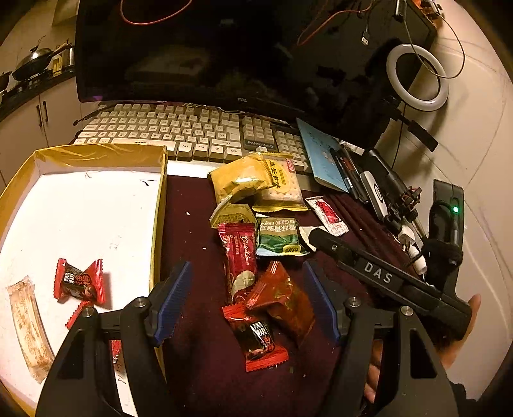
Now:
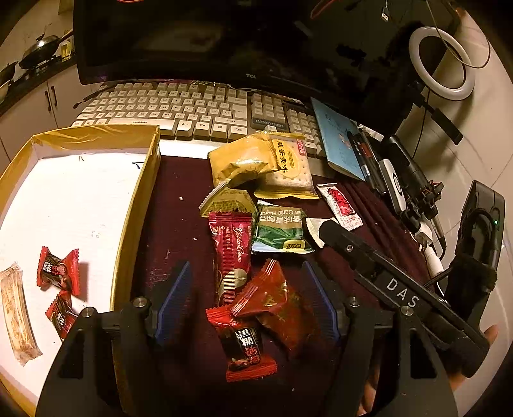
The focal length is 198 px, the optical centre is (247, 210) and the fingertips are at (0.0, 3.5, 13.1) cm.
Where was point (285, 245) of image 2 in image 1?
[284, 249]
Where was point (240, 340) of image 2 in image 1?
[255, 331]
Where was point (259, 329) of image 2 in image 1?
[270, 322]
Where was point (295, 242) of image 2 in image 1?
[292, 246]
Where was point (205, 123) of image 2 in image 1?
[203, 145]
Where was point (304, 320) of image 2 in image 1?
[308, 309]
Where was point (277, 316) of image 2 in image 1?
[285, 306]
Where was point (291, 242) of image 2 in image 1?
[289, 247]
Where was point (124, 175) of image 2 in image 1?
[134, 191]
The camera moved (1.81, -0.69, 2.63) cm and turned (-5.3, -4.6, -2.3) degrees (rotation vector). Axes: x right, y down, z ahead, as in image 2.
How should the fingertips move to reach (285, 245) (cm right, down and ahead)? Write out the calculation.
Same point in image 1: (284, 249)
Lens distortion: small
Without the rotation = (284, 249) rotated by (5.3, 4.6, 2.3) degrees = (299, 233)
Disparity in x = 299 - 285 = 14 px
Pixels from centre = 299 - 247 = 52 px
Depth = (focal length * move right - pixels from centre * move ahead) / disparity = (198 * 1.81 - 52 * 2.63) / 14 = (358.38 - 136.76) / 14 = 221.62 / 14 = 15.8 cm
Right of the camera = (x - centre x) * depth / focal length = (285 - 247) * 15.8 / 198 = 3.0 cm
Down from the camera = (y - centre y) * depth / focal length = (245 - 210) * 15.8 / 198 = 2.8 cm
From the fingertips = (right, down, depth) - fingertips = (3.0, 2.8, 15.8) - (0.0, 3.5, 13.1) = (3.0, -0.7, 2.7) cm
If I closed now, would that point be between the fingertips? no
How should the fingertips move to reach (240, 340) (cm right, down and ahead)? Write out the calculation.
Same point in image 1: (255, 331)
Lens distortion: too large to triangulate
Depth by eye: about 11.2 cm
Right of the camera: about -0.5 cm
Down from the camera: about 8.7 cm
From the fingertips = (right, down, depth) - fingertips = (-0.5, 8.7, 11.2) - (0.0, 3.5, 13.1) = (-0.5, 5.2, -1.9) cm
If I closed now, would that point be between the fingertips? no
